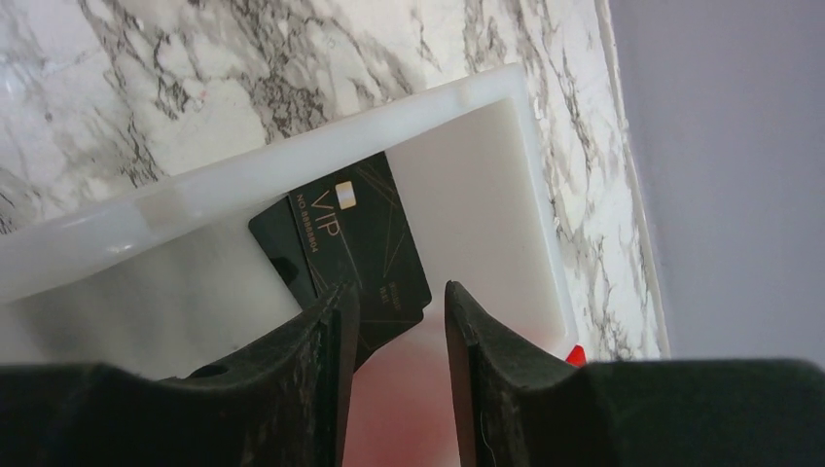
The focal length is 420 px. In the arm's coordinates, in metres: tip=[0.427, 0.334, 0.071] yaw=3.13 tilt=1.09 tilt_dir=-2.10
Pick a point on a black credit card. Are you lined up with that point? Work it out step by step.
Black credit card: at (347, 228)
Spot straight below the gripper: (323, 279)
Gap right in the picture ≈ 0.010 m
Gap up in the picture ≈ 0.022 m
Picture right, in the arm's axes = (cos(yaw), sin(yaw)) = (cos(3.13), sin(3.13)) = (-1.000, 0.012)
Picture up, in the arm's axes = (-sin(yaw), cos(yaw)) = (-0.012, -1.000)
Move = gap right · picture right + gap up · picture up = 0.010 · (-1.000, 0.012) + 0.022 · (-0.012, -1.000) = (-0.010, -0.022) m
Goal = tip + move = (0.427, 0.334) + (-0.010, -0.022) = (0.417, 0.312) m
Distance to move = √((-0.010)² + (-0.022)²) = 0.024 m
Lined up (within 0.02 m)? 0.024 ≥ 0.02, so no
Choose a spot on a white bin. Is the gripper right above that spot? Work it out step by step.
White bin: at (144, 289)
Spot straight below the gripper: (323, 279)
Gap right in the picture ≈ -0.068 m
Gap up in the picture ≈ 0.001 m
Picture right, in the arm's axes = (cos(yaw), sin(yaw)) = (cos(3.13), sin(3.13)) = (-1.000, 0.012)
Picture up, in the arm's axes = (-sin(yaw), cos(yaw)) = (-0.012, -1.000)
Move = gap right · picture right + gap up · picture up = -0.068 · (-1.000, 0.012) + 0.001 · (-0.012, -1.000) = (0.068, -0.002) m
Goal = tip + move = (0.427, 0.334) + (0.068, -0.002) = (0.495, 0.332) m
Distance to move = √(0.068² + (-0.002)²) = 0.068 m
Lined up (within 0.02 m)? 0.068 ≥ 0.02, so no
